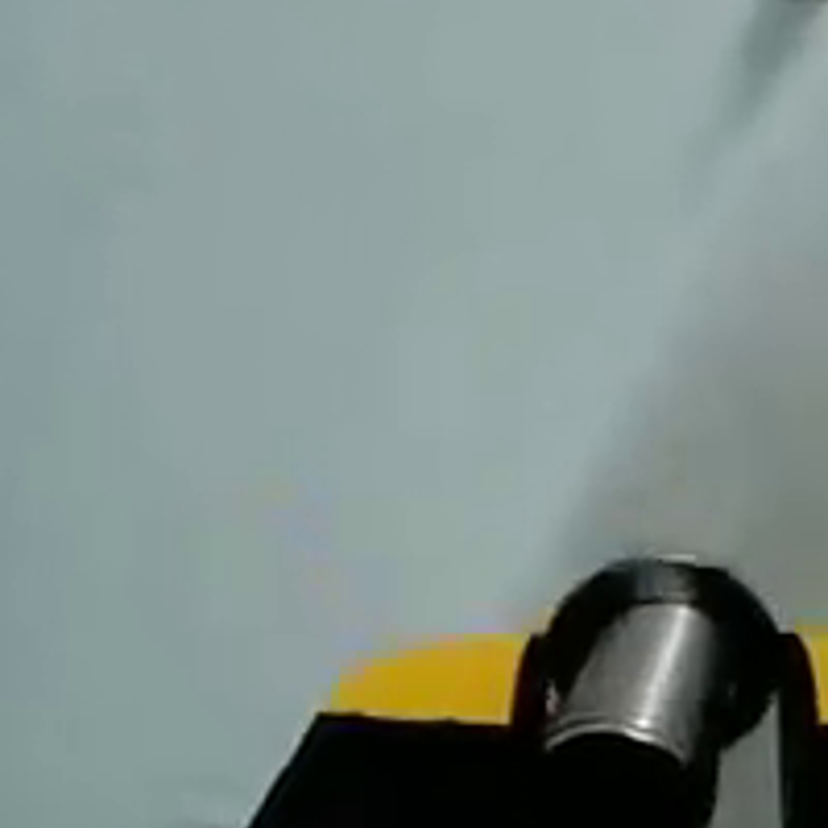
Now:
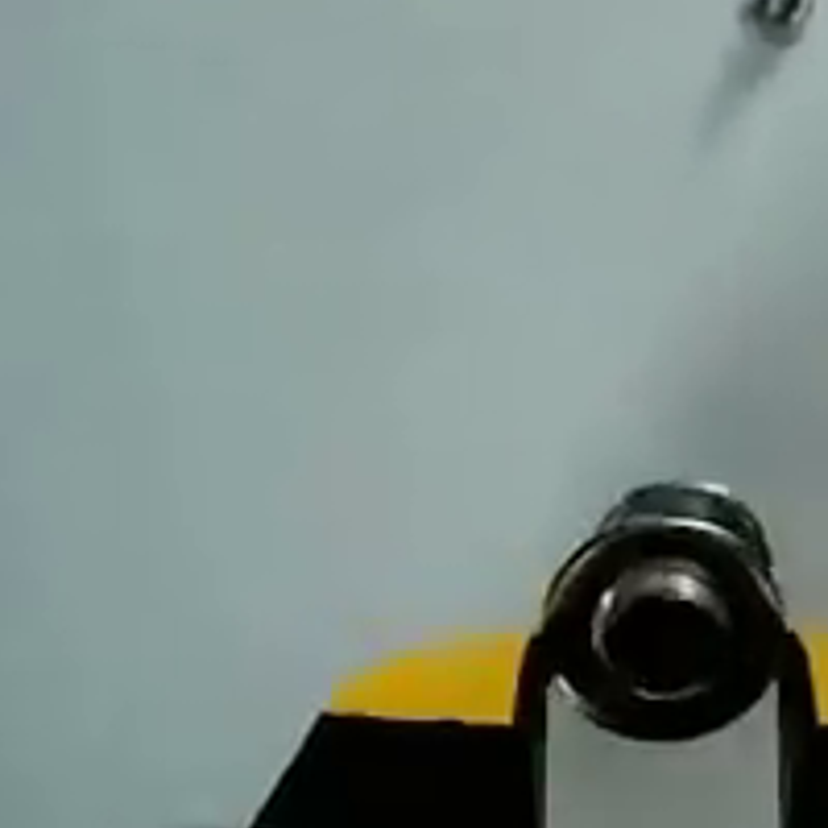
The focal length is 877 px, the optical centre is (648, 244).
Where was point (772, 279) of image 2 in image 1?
[817, 287]
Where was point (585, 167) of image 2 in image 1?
[578, 155]
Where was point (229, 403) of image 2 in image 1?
[165, 452]
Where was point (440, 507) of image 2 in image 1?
[408, 581]
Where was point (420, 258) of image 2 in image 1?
[378, 275]
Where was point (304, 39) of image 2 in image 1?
[249, 22]
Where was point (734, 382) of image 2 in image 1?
[773, 421]
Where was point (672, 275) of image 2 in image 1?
[690, 286]
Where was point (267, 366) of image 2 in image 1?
[204, 408]
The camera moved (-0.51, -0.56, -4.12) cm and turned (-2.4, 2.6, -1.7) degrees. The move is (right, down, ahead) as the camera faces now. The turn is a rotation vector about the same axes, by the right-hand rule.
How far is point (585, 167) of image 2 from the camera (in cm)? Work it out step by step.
Same point in image 1: (578, 155)
Lens distortion: small
With the camera's turn undone = (578, 155) rotated by (2.4, -2.6, 1.7) degrees = (541, 115)
Shift in y = 115 - 167 = -52 px
Pixels from centre = 115 - 244 = -129 px
Depth = (focal length · move down - pixels from centre · move ahead) / shift = (877 · (-0.56) - (-129) · (-4.12)) / (-52) = (-491.12 - 531.48) / (-52) = -1022.6 / (-52) = 19.7 cm
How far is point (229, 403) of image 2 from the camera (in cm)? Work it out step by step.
Same point in image 1: (165, 452)
Lens distortion: too large to triangulate
Depth by eye ≈ 19.5 cm
